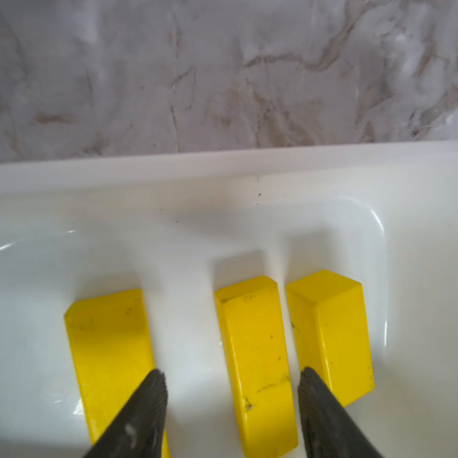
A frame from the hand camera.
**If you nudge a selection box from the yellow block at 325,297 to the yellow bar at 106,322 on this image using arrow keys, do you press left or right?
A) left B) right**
A

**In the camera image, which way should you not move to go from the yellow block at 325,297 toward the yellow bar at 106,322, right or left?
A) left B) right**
B

